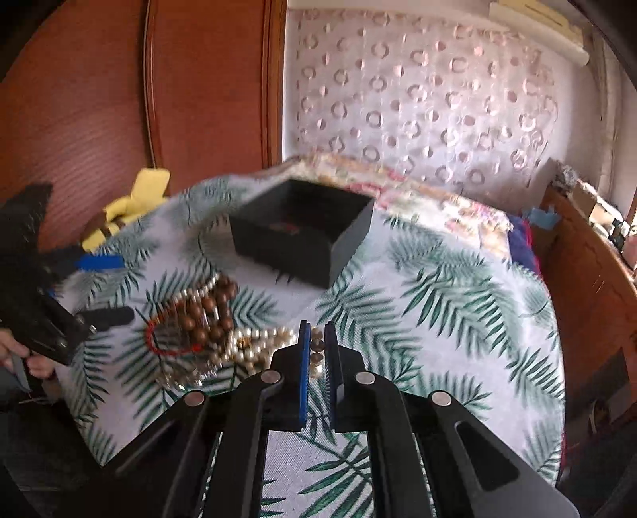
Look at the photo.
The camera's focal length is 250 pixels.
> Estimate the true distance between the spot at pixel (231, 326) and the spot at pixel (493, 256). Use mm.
368
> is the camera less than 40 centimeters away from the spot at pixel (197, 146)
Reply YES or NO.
NO
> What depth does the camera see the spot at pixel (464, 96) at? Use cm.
125.3
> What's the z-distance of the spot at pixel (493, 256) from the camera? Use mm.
306
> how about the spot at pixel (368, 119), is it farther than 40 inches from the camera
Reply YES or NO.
YES
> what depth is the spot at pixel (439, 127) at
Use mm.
1520
